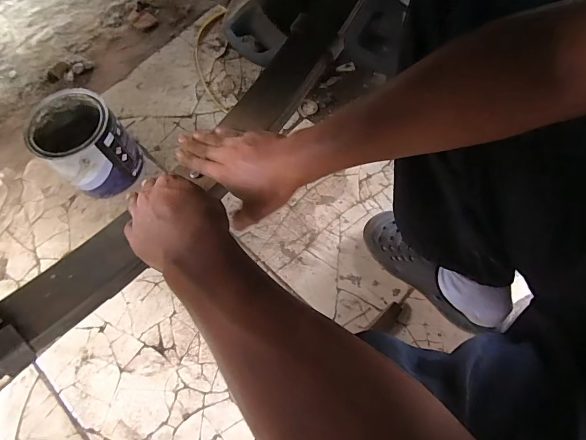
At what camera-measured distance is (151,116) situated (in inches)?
32.58

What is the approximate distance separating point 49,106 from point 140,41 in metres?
0.316

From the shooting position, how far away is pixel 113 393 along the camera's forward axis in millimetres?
617

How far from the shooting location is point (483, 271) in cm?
51.4

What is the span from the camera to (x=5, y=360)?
0.338 m

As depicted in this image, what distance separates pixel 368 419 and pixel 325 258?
51.1cm

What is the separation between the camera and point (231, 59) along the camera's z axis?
34.61 inches

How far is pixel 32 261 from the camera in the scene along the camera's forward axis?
0.705 m

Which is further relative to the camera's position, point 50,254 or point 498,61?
point 50,254

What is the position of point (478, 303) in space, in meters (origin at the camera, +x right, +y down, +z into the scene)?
(0.268, 0.121, 0.538)

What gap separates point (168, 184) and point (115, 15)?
82.4 cm

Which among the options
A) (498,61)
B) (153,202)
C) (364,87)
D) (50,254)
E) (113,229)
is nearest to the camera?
(498,61)

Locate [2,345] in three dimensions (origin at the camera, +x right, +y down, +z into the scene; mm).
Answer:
(-269, 116, 345)

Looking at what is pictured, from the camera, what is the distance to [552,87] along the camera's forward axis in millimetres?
260

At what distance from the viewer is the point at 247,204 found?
42.4cm

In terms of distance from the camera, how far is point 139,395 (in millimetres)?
616

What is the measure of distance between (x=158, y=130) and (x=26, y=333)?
54.7 centimetres

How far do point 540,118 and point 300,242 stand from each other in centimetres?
47.3

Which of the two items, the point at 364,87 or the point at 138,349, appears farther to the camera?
the point at 364,87

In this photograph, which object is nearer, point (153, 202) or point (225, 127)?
point (153, 202)

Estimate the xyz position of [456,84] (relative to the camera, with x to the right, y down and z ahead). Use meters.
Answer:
(0.127, -0.105, 0.290)

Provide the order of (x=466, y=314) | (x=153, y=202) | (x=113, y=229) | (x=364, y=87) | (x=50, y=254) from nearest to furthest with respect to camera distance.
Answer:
(x=153, y=202)
(x=113, y=229)
(x=466, y=314)
(x=50, y=254)
(x=364, y=87)

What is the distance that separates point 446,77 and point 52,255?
2.412 ft
